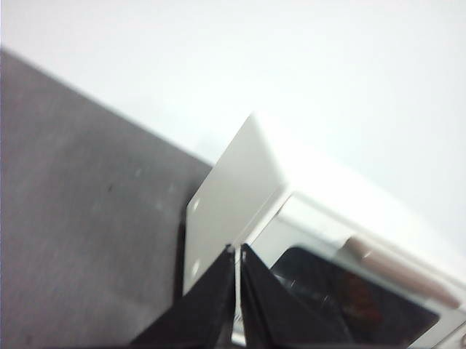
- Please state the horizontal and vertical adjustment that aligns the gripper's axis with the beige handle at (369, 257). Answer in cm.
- 10.9 centimetres right, 9.0 centimetres down
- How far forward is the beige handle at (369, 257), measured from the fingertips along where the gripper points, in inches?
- 4.7 inches
